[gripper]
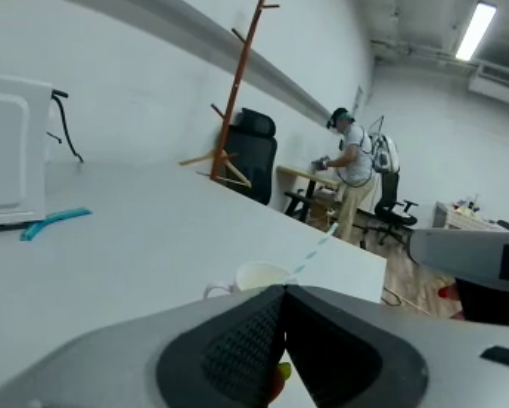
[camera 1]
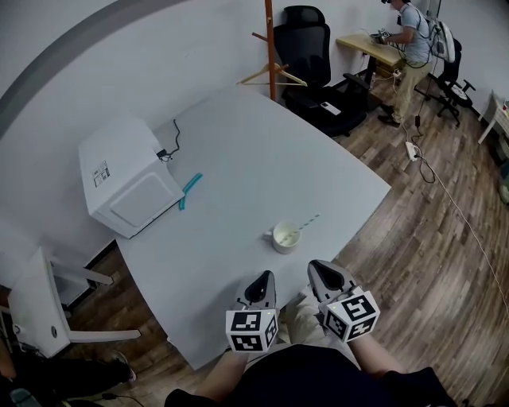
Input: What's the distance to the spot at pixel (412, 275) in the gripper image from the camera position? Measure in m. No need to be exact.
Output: 2.1 meters
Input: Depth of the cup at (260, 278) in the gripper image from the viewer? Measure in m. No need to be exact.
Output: 0.3 meters
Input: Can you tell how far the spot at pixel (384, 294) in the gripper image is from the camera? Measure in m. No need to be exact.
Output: 1.7 meters
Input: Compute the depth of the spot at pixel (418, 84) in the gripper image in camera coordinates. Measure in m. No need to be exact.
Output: 3.3 meters
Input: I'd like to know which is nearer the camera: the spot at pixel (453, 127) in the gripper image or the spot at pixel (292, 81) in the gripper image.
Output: the spot at pixel (292, 81) in the gripper image
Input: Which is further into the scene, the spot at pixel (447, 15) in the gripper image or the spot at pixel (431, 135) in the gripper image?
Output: the spot at pixel (431, 135) in the gripper image
